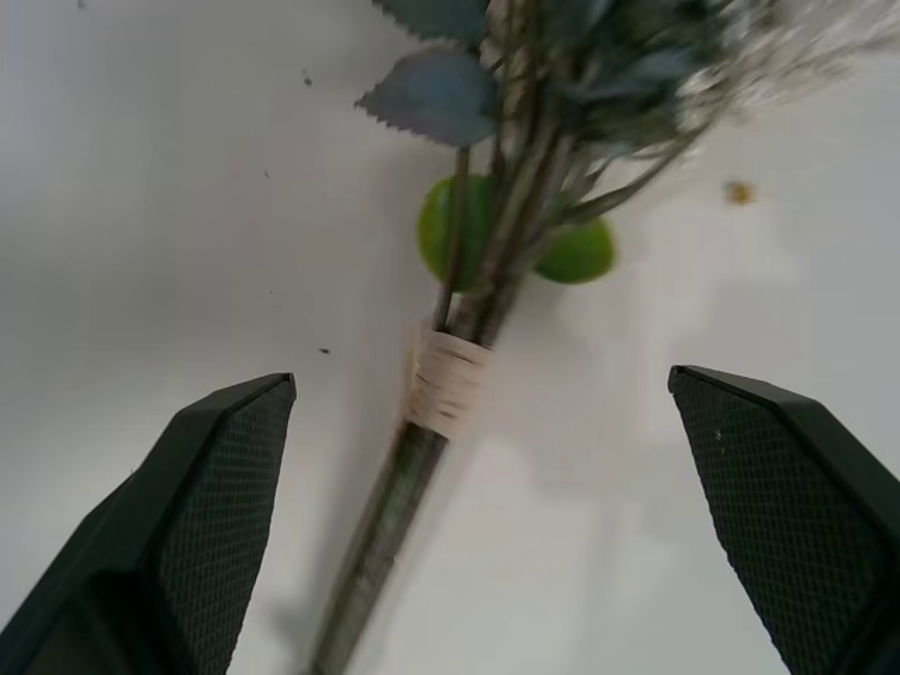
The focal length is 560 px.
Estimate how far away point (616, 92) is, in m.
0.11
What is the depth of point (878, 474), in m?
0.07
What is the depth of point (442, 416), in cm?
13.4
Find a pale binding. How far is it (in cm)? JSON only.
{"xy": [446, 383], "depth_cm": 13.3}
